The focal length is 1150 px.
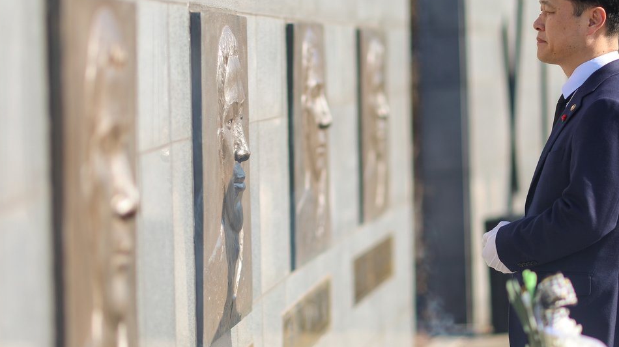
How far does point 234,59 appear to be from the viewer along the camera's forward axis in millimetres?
3787

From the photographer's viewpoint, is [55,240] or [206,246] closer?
[55,240]

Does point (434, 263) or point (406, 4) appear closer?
point (406, 4)

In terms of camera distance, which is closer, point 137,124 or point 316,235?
point 137,124

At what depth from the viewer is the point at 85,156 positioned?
7.69ft

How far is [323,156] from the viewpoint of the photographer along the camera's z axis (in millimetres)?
5298

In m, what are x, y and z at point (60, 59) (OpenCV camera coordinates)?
(-0.49, -0.22, 2.25)

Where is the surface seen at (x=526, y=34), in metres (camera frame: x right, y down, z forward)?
(2.07, -1.33, 10.96)

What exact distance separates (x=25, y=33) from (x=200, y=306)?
4.67ft

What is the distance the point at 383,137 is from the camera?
22.5 feet

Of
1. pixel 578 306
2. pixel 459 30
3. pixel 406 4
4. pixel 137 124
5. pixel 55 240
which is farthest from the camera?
pixel 459 30

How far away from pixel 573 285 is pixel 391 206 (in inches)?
156

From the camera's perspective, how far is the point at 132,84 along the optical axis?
2.61 metres

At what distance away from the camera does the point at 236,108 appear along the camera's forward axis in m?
3.76

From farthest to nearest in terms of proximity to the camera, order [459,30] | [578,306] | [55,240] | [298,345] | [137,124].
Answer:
[459,30]
[298,345]
[578,306]
[137,124]
[55,240]

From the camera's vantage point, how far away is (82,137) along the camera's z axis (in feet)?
7.64

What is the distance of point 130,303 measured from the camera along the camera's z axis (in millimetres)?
2603

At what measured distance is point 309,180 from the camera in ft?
16.7

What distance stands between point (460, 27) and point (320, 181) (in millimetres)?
4716

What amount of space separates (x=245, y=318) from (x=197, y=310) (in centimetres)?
71

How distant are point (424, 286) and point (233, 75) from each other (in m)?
6.53

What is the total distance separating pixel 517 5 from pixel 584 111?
7.76m

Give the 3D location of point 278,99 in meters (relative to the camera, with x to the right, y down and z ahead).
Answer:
(-0.13, -0.30, 4.65)
